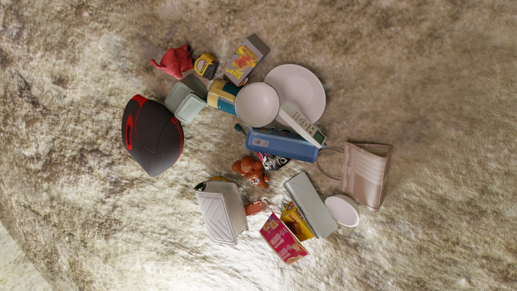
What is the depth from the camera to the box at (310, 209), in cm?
108.6
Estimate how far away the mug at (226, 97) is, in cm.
101.6
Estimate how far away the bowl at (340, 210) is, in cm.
106.5
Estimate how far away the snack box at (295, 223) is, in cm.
113.8
